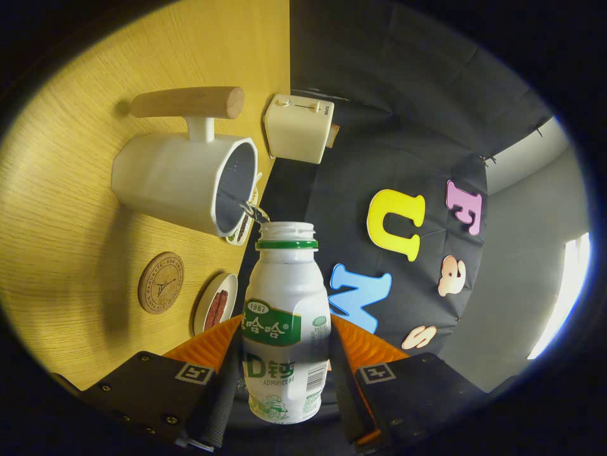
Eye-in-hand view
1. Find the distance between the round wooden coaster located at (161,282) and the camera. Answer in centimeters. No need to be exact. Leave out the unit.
19
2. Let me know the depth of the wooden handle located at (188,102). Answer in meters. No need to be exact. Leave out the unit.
0.08
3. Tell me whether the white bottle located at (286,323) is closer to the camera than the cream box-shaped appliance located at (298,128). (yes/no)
Yes
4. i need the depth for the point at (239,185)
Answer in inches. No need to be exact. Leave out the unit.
6
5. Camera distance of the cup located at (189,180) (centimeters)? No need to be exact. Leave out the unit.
10
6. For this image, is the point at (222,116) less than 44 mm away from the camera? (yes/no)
No
